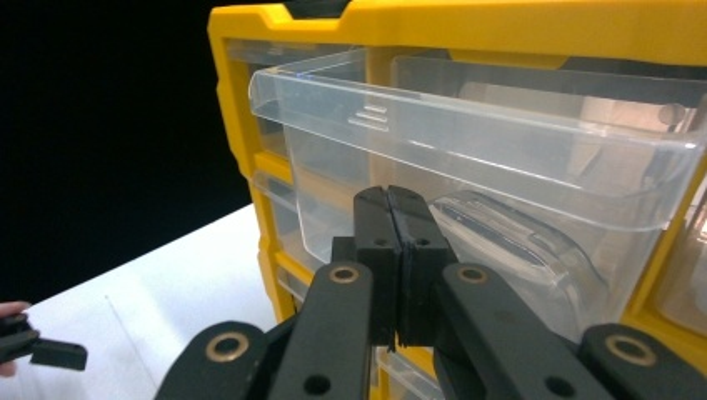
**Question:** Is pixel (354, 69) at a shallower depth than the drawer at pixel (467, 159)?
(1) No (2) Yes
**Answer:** 1

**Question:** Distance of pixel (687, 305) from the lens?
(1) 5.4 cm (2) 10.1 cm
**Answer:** 2

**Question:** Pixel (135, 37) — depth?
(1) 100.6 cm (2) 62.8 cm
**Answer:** 1

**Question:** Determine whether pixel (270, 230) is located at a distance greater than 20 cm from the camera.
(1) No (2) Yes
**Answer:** 2

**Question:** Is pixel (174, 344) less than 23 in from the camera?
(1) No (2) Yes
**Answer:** 2

